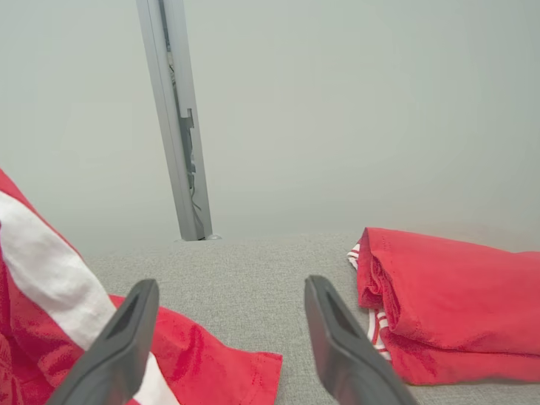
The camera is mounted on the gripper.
### Depth estimate for the spot at pixel 283,167, please. Use a full sentence.
The distance between the camera and the spot at pixel 283,167 comes out to 29.8 inches.

### is the spot at pixel 18,359 more distant from the lens than the spot at pixel 501,152
no

### which one is more distant the spot at pixel 428,368 or the spot at pixel 166,175
Answer in a sentence.
Depth comparison of the spot at pixel 428,368 and the spot at pixel 166,175: the farther is the spot at pixel 166,175.

### Let me know the depth of the spot at pixel 349,108. Answer in a sentence.
As far as I can tell, the spot at pixel 349,108 is 28.7 inches from the camera.

